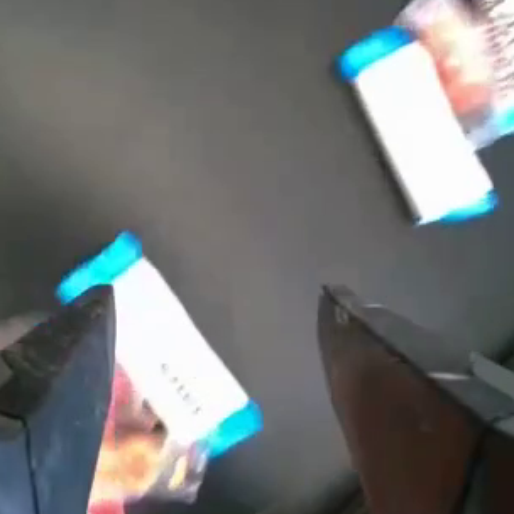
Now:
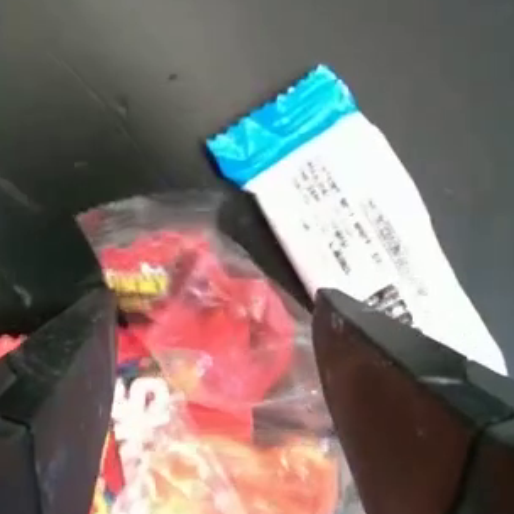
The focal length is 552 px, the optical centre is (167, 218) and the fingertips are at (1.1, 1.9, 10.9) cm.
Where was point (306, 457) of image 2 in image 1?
[139, 452]
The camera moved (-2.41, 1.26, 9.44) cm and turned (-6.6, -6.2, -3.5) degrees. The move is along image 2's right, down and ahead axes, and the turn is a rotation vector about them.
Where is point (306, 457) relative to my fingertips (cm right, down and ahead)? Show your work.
Match in image 1: (139, 452)
Lens distortion: small
Without the rotation = (139, 452) rotated by (6.6, 6.2, 3.5) degrees = (187, 380)
Disparity in x = 187 − 306 = -119 px
Pixels from centre = 187 − 167 = 20 px
Depth = (focal length × move right − pixels from centre × move ahead) ÷ disparity = (552 × (-2.41) − 20 × 9.44) ÷ (-119) = (-1330.32 − 188.8) ÷ (-119) = -1519.12 ÷ (-119) = 12.8 cm
Right of the camera = (x − centre x) × depth ÷ focal length = (306 − 167) × 12.8 ÷ 552 = 3.2 cm
Down from the camera = (y − centre y) × depth ÷ focal length = (457 − 218) × 12.8 ÷ 552 = 5.5 cm
Offset = (right, down, depth) − fingertips = (3.2, 5.5, 12.8) − (1.1, 1.9, 10.9) = (2.1, 3.6, 1.9) cm
Between the fingers? no
